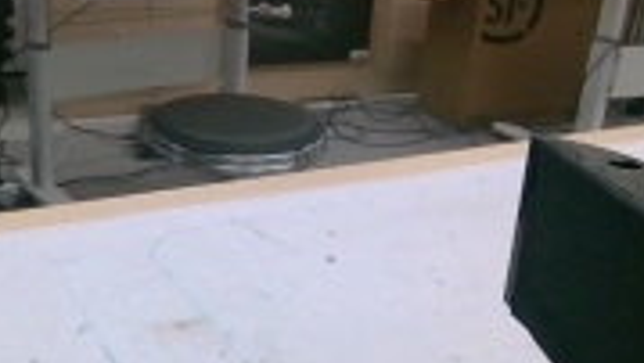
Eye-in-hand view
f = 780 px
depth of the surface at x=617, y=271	9 centimetres
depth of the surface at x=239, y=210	50 centimetres
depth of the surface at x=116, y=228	46 centimetres
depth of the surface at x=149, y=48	207 centimetres
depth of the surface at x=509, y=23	278 centimetres
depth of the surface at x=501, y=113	290 centimetres
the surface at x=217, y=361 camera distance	35 centimetres
